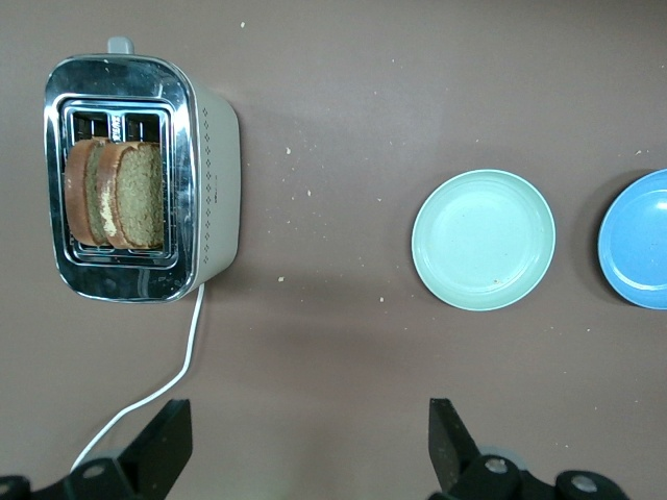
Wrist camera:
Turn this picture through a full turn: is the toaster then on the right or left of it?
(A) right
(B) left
B
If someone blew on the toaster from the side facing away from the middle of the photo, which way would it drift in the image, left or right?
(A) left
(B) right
B
